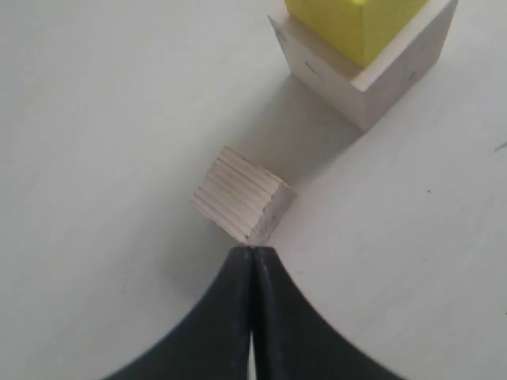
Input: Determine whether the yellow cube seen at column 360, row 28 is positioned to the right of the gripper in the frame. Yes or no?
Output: yes
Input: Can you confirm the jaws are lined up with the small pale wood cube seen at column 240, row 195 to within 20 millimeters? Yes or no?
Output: no
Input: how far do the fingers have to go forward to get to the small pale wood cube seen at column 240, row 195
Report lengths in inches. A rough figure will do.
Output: 5 inches
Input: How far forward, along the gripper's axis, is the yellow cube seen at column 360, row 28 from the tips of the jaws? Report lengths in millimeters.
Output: 94 millimeters
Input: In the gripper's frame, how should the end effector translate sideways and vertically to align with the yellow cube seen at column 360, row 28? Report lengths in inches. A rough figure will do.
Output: right by 2 inches, then up by 3 inches
